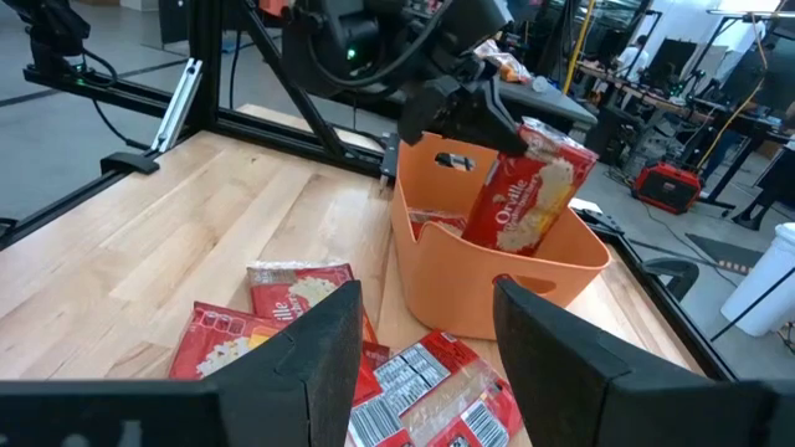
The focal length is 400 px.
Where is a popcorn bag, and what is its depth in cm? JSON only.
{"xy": [534, 181], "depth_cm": 37.4}
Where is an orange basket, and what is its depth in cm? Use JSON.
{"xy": [451, 268], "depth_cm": 35.0}
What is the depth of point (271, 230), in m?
0.475
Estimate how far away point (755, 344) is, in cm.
218.0
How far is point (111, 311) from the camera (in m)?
0.323
